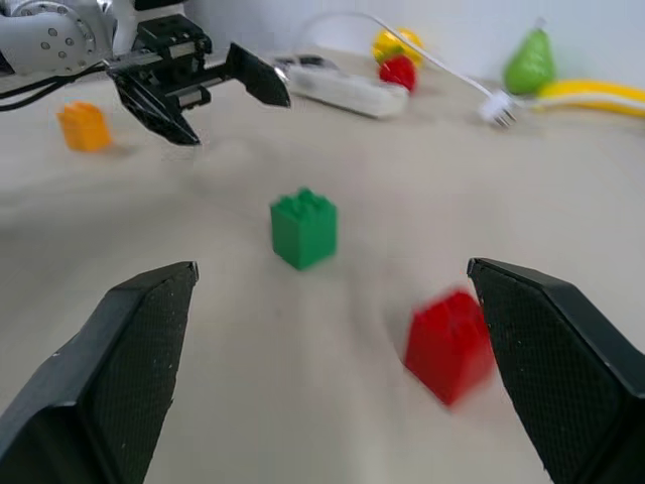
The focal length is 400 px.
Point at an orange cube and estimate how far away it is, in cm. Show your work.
Position in the image: (86, 126)
Edge pixels: (77, 102), (92, 151)
Apparent size = sqrt((92 - 77)^2 + (151 - 102)^2) = 51 px
Actual size ≈ 5.2 cm
Distance from the camera = focal length * actual size / apparent size = 400 * 5.2 / 51 = 40.8 cm
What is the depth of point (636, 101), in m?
0.520
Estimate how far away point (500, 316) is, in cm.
8.7
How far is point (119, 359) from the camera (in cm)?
6.1
